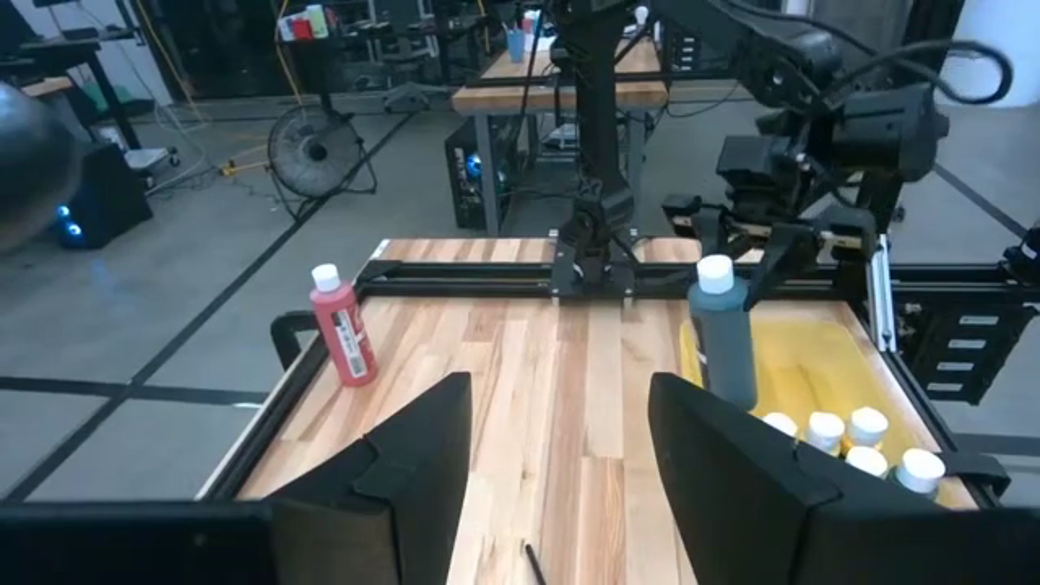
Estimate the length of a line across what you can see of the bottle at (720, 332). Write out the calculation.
True size ≈ 4.4 cm
Opposite edges: (697, 335), (749, 330)
Size in pixels = √((749 − 697)² + (335 − 330)²) = 52 px
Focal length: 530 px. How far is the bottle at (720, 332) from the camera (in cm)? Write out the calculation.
Distance = focal length × true size ÷ size in pixels = 530 × 4.4 ÷ 52 = 44.8 cm
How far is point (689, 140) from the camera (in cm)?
355.2
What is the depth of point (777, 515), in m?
0.065
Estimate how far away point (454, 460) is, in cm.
8.4
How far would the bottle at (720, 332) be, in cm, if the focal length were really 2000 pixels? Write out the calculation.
Distance = focal length × true size ÷ size in pixels = 2000 × 4.4 ÷ 52 = 169.2 cm
